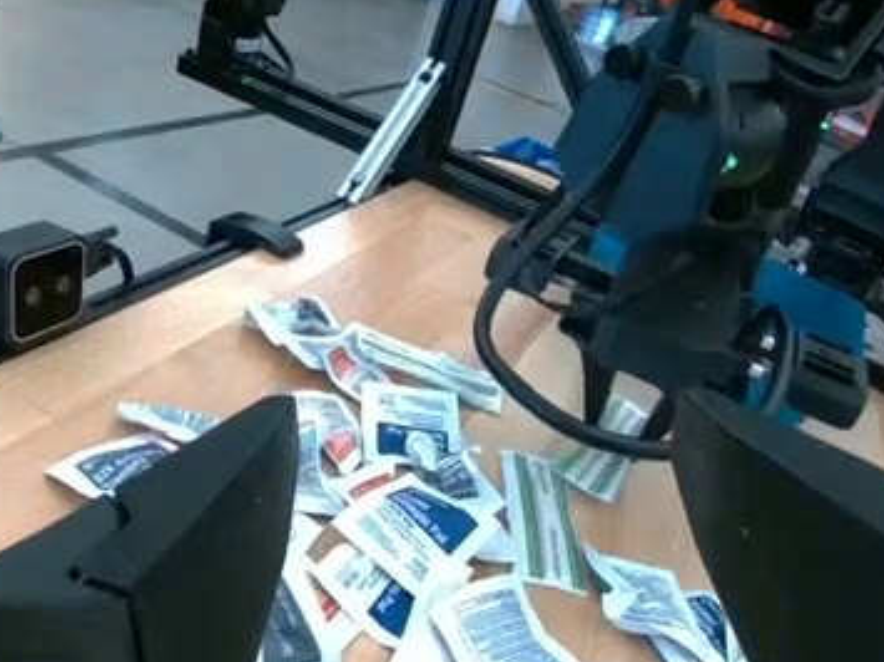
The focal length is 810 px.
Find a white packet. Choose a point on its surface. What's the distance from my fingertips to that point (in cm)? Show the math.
Where the fingertips would meet: pixel (485, 419), depth ≈ 10.9 cm
White packet: pixel (409, 526), depth ≈ 33.6 cm
Ahead = object depth - fingertip depth = 33.6 - 10.9 = 22.7 cm
Right of the fingertips ≈ -0.9 cm
Down from the fingertips ≈ 8.4 cm
Total distance = √(ahead² + right² + down²) = √(22.7² + (-0.9)² + 8.4²) = 24.2 cm
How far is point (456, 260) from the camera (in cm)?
61.8
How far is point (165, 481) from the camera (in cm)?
7.7
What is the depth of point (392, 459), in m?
0.385
